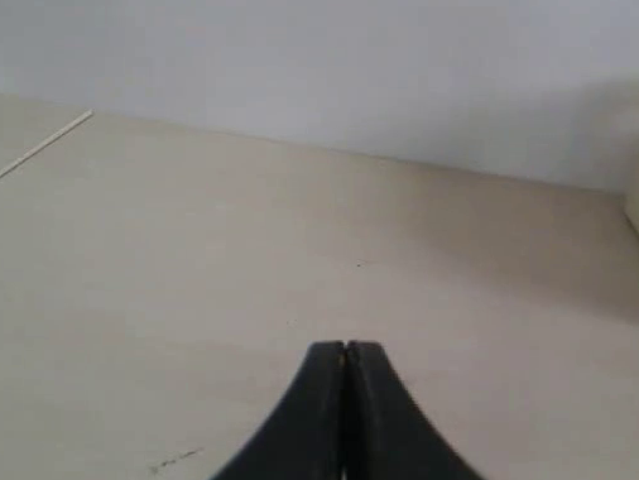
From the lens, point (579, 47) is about 59 centimetres away.
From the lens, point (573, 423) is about 37 centimetres away.
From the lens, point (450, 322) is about 45 centimetres away.
